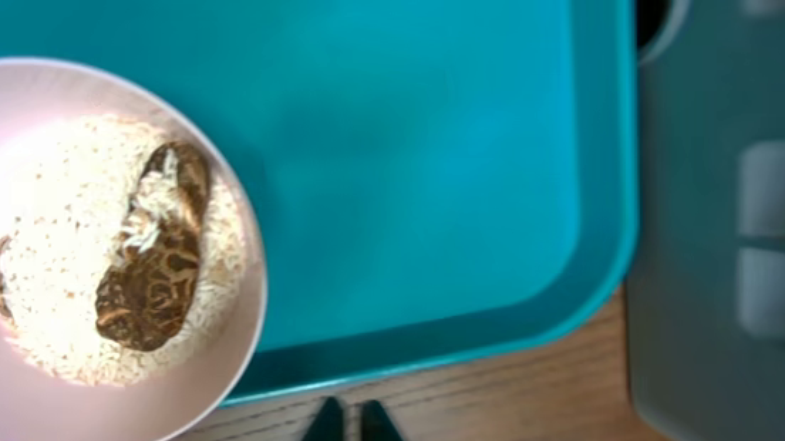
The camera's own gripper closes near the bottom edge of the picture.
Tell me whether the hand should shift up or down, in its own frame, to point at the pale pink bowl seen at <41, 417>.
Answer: down
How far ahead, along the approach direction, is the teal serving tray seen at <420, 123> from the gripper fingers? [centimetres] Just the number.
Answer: 11.1
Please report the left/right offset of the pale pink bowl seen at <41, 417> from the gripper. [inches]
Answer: 4.1 left
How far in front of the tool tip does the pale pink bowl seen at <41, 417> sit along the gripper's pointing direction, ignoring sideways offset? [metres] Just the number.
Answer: 0.043
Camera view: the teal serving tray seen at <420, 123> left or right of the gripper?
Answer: right
